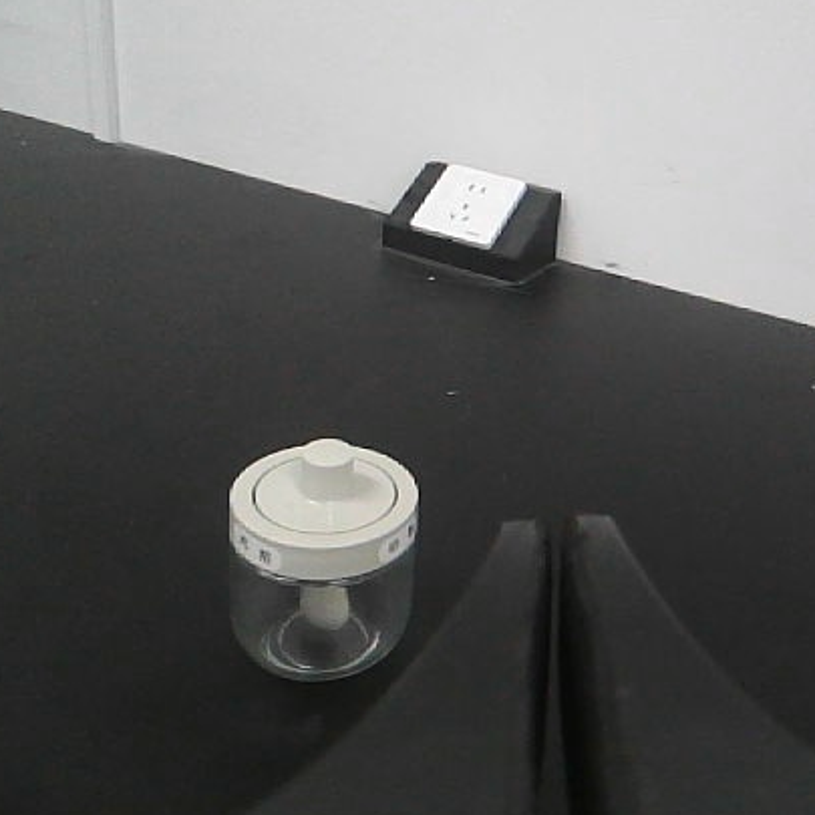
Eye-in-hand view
For a 30 millimetres opening, is the jar at (x=324, y=508) narrow enough?

no

What distance separates the jar at (x=324, y=508) from the camera (millimetres)? Roughly is fine. Don't use digits.

four hundred twenty-six millimetres

